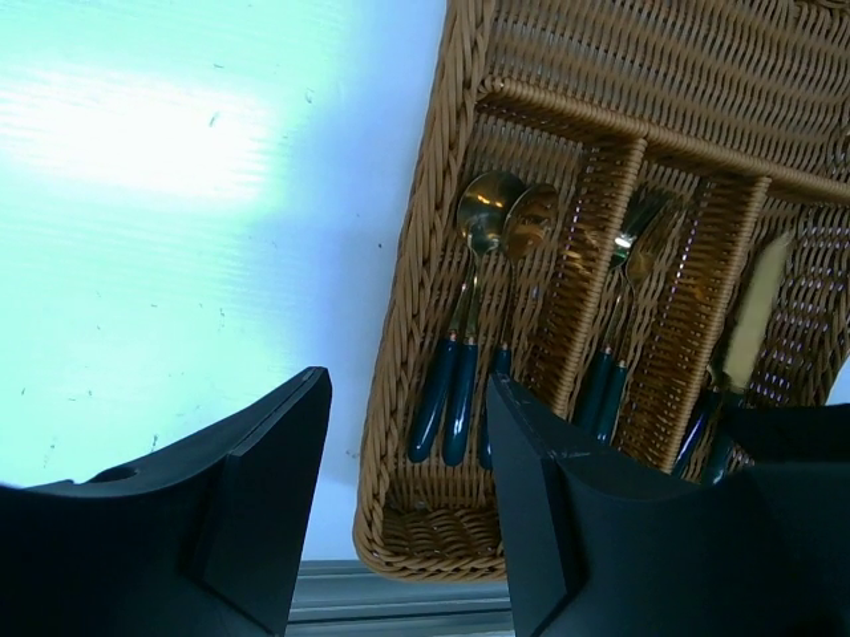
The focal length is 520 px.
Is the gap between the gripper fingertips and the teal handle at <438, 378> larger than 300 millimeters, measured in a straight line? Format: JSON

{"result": false}

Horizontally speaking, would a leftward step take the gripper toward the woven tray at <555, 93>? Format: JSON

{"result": false}

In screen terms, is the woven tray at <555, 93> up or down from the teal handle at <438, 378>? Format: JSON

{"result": "up"}

